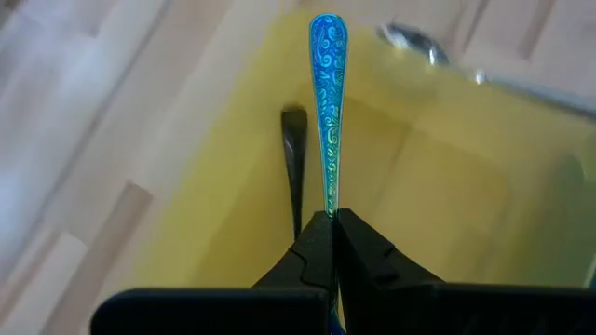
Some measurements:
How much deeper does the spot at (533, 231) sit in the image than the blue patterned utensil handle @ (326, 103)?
8.1 centimetres
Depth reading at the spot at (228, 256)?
20.5 centimetres
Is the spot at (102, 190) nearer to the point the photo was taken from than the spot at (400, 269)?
No
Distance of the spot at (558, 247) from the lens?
19.2 centimetres
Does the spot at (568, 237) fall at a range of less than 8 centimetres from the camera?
No
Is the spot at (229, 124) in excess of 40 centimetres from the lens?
No
